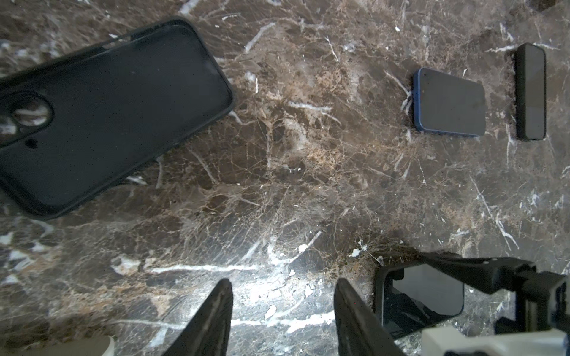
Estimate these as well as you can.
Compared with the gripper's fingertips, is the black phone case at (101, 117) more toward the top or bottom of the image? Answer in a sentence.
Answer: The black phone case at (101, 117) is nearer the top of the image than the gripper's fingertips.
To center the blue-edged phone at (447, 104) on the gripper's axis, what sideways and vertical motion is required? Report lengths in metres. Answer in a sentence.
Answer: The in-plane displacement from the gripper axis to the blue-edged phone at (447, 104) amounts to 0.22 metres right and 0.05 metres up.
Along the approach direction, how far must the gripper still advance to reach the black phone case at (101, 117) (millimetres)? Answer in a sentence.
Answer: The forward distance from the fingertips along the tool axis to the black phone case at (101, 117) is 79 millimetres.
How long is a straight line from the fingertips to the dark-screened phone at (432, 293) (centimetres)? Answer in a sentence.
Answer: Measured from the fingertips, the dark-screened phone at (432, 293) is 26 centimetres away.
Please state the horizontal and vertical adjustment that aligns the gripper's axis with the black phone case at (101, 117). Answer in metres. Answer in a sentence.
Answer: Aligning the claw with the black phone case at (101, 117) in the gripper frame takes 0.12 metres left and 0.06 metres up.
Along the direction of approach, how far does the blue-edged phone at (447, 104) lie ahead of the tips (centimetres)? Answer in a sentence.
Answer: Along the tool axis, the blue-edged phone at (447, 104) sits beyond the tool tip by 21 centimetres.
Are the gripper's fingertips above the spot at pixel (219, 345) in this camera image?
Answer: Yes.
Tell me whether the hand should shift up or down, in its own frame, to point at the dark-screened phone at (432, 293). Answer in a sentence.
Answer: To aim directly at the dark-screened phone at (432, 293), the end effector must shift, in its own frame, down.
